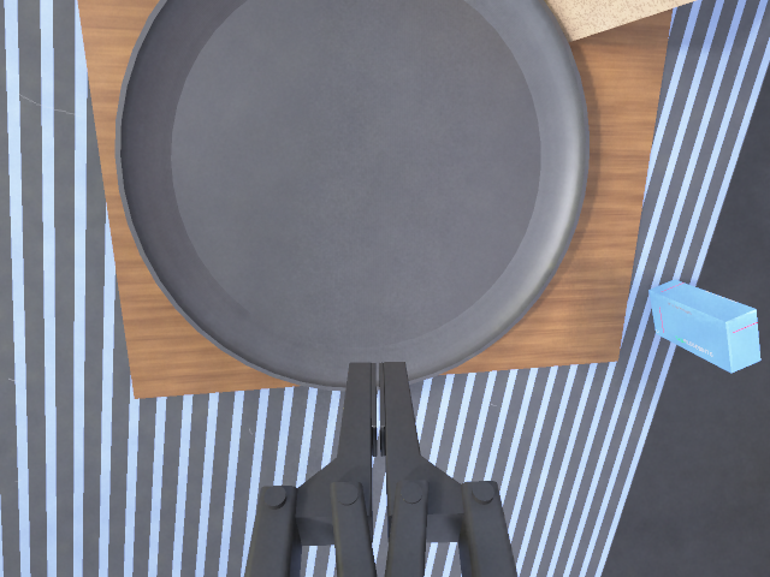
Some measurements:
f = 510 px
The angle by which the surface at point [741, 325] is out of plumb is 89°.
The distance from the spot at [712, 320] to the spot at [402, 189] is 185 mm.
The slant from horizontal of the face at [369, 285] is 0°.
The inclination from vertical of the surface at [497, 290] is 67°.
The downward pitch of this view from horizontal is 70°.
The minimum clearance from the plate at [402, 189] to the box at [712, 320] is 79 mm.
